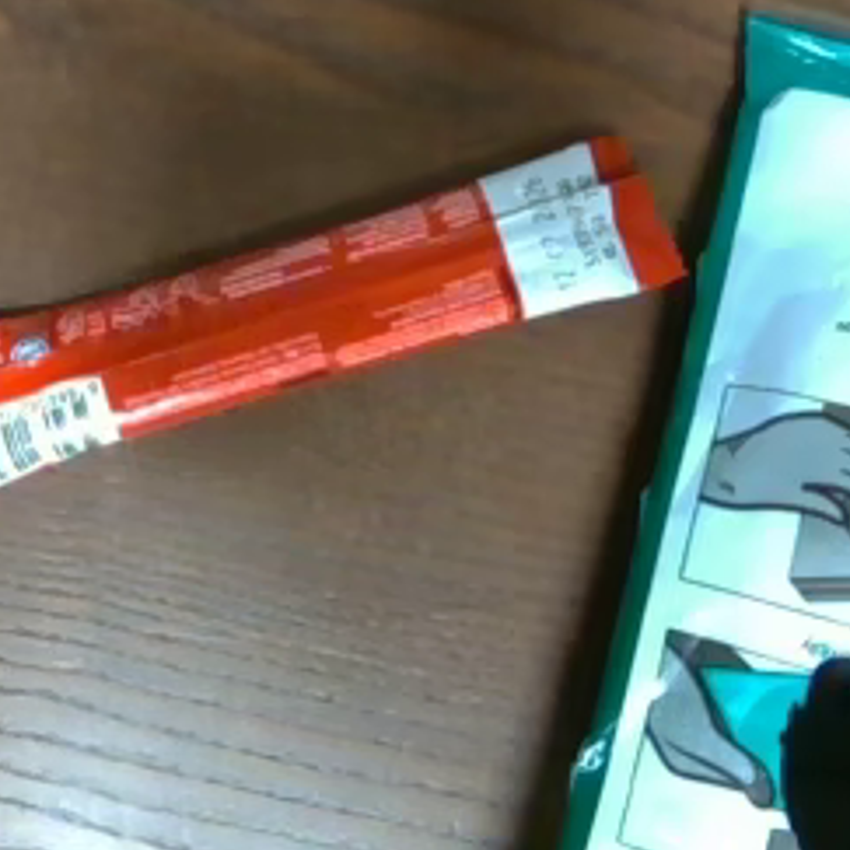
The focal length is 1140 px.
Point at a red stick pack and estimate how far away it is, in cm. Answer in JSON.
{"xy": [36, 386], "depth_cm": 22.9}
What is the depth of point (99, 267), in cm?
23.7
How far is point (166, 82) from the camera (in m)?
0.24
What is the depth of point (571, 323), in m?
0.24
